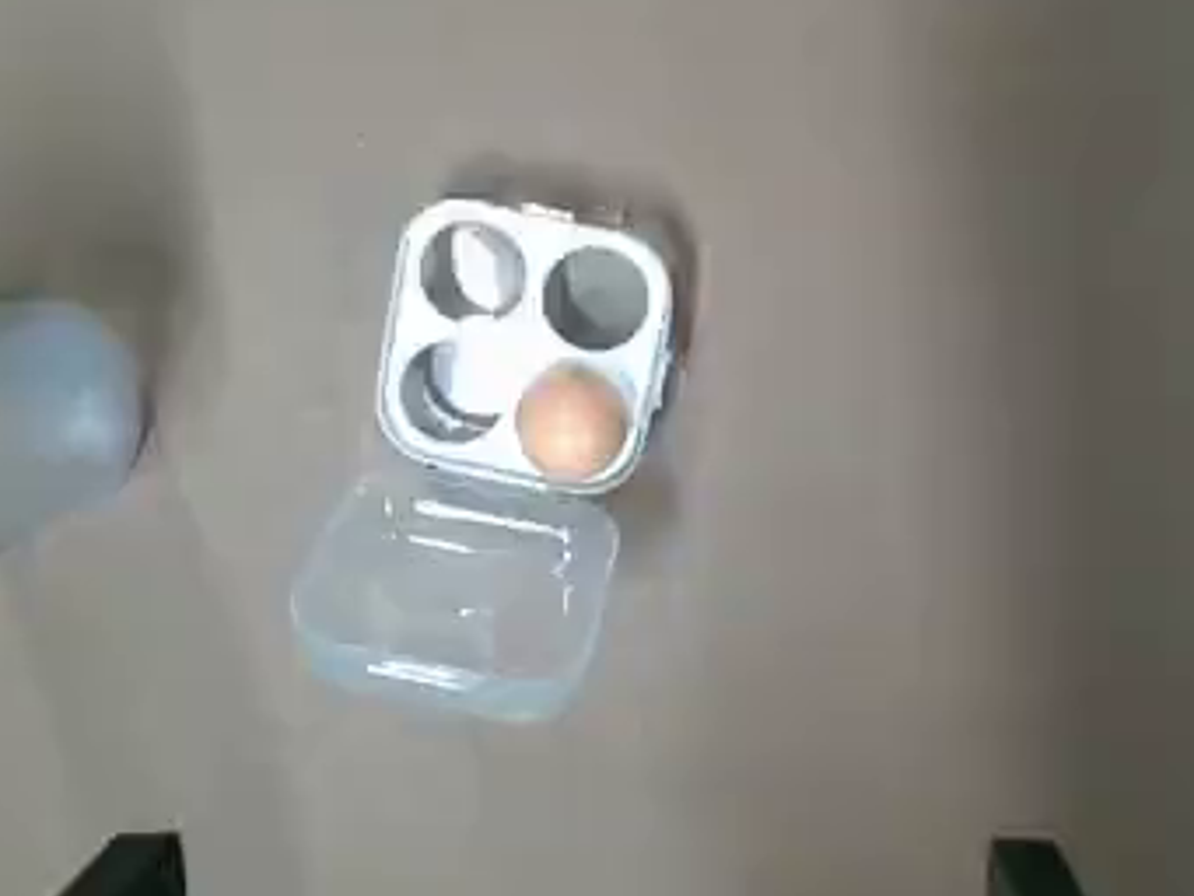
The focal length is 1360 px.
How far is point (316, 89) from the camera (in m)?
0.529
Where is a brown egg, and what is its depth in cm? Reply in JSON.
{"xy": [572, 418], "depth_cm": 50.0}
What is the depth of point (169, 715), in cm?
59.0
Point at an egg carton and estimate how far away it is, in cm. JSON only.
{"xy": [502, 292], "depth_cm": 52.3}
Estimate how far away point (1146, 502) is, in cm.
54.5
